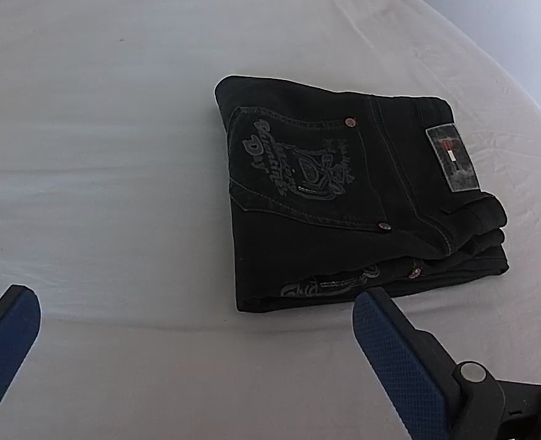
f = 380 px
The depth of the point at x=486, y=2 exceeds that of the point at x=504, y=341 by 114.8 centimeters.
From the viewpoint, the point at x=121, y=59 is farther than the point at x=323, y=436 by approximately 27.7 centimeters.
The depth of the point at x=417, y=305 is 33.0 centimeters.
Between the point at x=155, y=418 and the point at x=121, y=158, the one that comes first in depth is the point at x=155, y=418.
